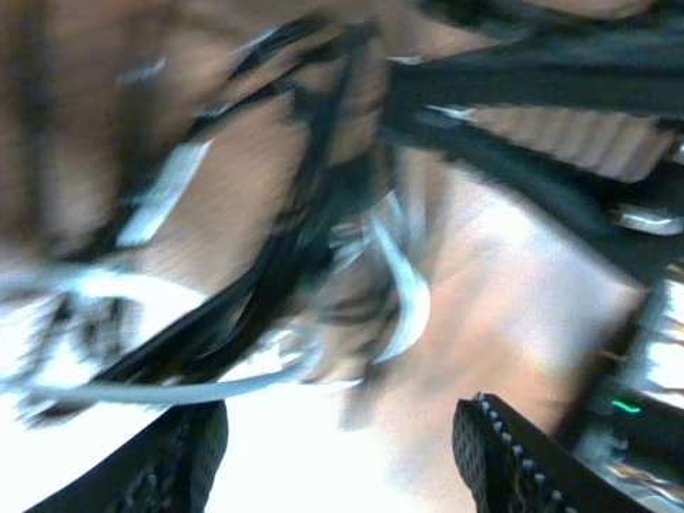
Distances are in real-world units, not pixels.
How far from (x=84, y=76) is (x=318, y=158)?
0.093 metres

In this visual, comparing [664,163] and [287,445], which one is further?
[287,445]

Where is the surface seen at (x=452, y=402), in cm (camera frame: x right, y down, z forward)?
(6.9, 9.2, 29.0)

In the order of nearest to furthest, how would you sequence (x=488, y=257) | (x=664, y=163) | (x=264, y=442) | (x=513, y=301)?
(x=664, y=163) → (x=264, y=442) → (x=488, y=257) → (x=513, y=301)

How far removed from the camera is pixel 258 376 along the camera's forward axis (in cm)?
19.7

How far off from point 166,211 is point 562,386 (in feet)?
1.172

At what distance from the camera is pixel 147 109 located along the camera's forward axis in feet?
0.517

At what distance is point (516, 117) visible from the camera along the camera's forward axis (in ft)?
0.315

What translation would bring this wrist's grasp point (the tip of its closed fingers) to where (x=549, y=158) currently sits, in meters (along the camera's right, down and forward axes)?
(0.045, -0.055, 0.004)

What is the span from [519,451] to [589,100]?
0.191 ft

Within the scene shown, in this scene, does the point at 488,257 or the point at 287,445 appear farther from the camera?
the point at 488,257

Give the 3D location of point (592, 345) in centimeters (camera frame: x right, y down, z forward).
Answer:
(22.8, 8.1, 41.9)

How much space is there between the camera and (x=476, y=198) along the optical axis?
0.281 m

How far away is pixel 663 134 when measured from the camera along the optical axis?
0.262ft

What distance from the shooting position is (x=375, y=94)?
0.727ft

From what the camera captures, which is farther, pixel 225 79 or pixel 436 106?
pixel 225 79

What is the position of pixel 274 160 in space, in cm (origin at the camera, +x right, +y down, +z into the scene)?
(-2.8, -4.0, 19.1)

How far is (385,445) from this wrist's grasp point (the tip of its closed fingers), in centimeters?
17.5

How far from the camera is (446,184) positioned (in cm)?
26.2

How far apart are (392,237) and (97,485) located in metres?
0.193

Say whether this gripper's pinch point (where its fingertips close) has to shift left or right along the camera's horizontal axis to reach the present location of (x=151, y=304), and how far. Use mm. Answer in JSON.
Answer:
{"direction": "left", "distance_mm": 68}

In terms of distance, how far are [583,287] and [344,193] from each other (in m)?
0.279

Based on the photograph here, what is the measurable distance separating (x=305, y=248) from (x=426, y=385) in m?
0.122

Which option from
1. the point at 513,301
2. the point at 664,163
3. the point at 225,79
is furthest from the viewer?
the point at 513,301

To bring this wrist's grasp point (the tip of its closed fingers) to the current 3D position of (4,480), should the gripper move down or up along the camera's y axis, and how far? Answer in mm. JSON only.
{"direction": "down", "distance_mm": 36}

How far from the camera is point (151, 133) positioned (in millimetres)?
159

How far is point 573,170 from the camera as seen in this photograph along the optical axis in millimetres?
98
